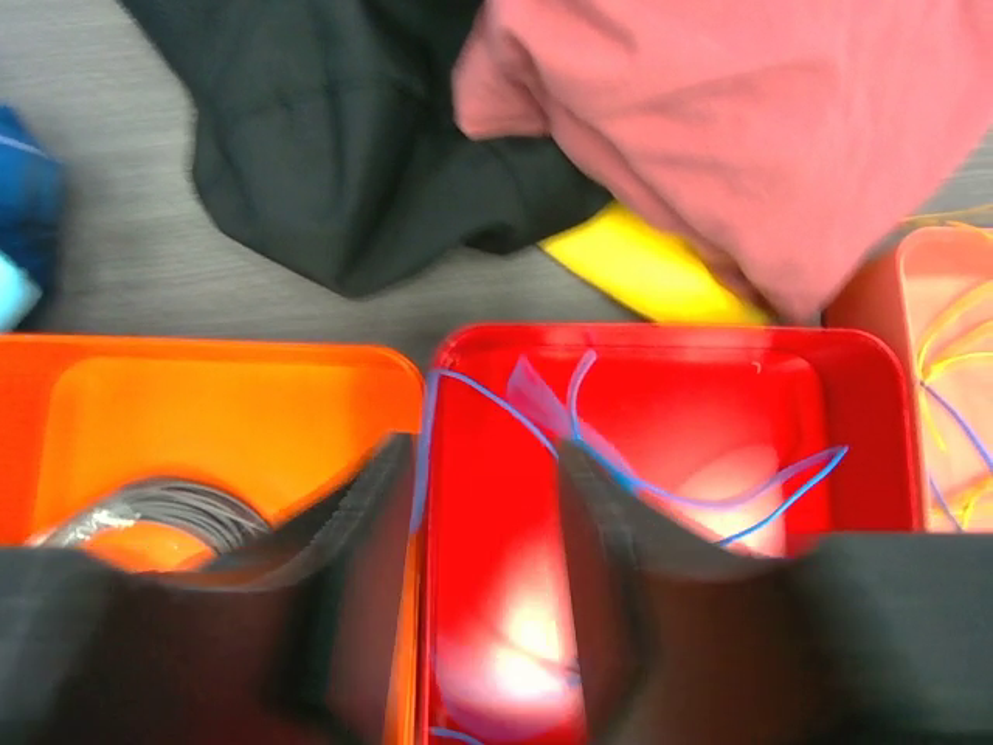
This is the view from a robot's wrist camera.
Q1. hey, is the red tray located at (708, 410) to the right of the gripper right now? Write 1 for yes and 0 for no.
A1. 1

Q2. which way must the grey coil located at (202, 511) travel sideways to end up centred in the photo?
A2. Right

